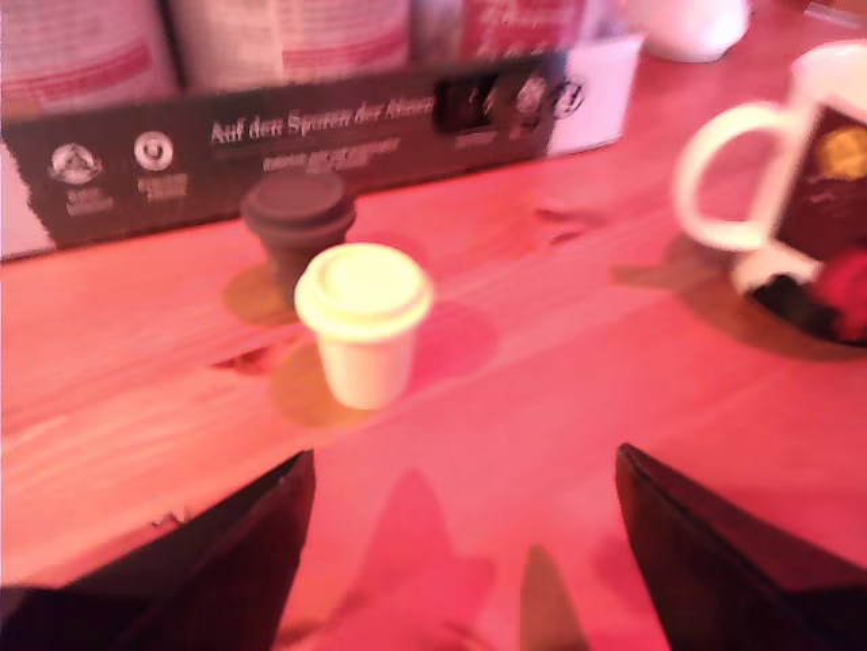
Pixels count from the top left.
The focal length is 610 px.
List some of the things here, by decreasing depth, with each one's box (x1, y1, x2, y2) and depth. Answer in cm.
1. white ceramic object: [623, 0, 749, 62]; 40.9 cm
2. white red can: [413, 0, 587, 61]; 26.3 cm
3. white red can: [171, 0, 410, 90]; 22.2 cm
4. black cardboard box: [0, 34, 642, 259]; 22.2 cm
5. white mug: [673, 41, 867, 344]; 20.3 cm
6. white red can: [0, 0, 176, 115]; 19.5 cm
7. small black cup: [241, 171, 355, 308]; 18.6 cm
8. white ceramic object: [295, 243, 434, 410]; 15.9 cm

